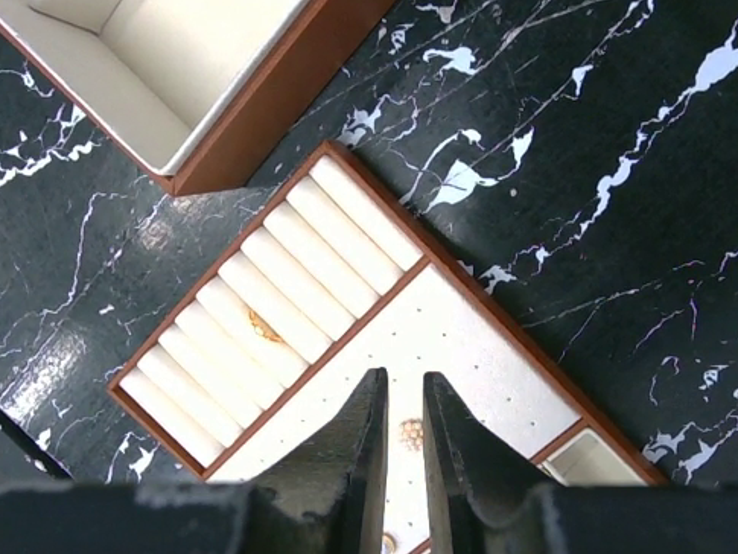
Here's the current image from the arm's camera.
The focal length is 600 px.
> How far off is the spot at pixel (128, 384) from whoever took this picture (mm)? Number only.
279
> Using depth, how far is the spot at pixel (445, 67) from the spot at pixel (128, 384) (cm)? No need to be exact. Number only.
20
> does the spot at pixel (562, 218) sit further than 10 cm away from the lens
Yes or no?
Yes.
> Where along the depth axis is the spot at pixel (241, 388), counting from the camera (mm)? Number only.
268
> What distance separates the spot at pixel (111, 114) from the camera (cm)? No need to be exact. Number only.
22
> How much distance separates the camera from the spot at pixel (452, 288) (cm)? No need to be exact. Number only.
23
